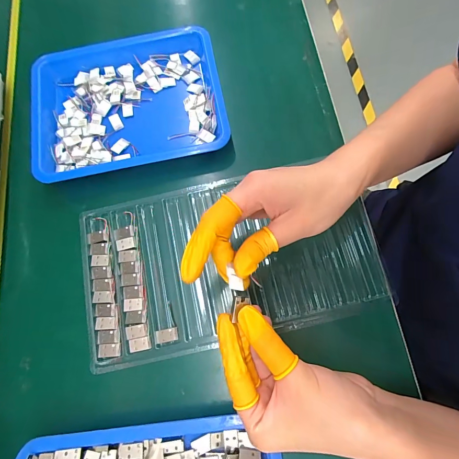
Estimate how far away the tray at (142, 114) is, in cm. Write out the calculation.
Endpoints: (31, 122), (220, 85)
True size ≈ 22.4 cm
Size in the image = sqrt((220 - 31)^2 + (122 - 85)^2) = 193 px
Focal length ≈ 300 px
Distance from the camera = focal length * true size / size in the image = 300 * 22.4 / 193 = 34.8 cm
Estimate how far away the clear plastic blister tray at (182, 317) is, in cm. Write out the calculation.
Endpoints: (84, 294), (369, 227)
True size ≈ 29.8 cm
Size in the image = sqrt((369 - 84)^2 + (294 - 227)^2) = 293 px
Distance from the camera = focal length * true size / size in the image = 300 * 29.8 / 293 = 30.5 cm
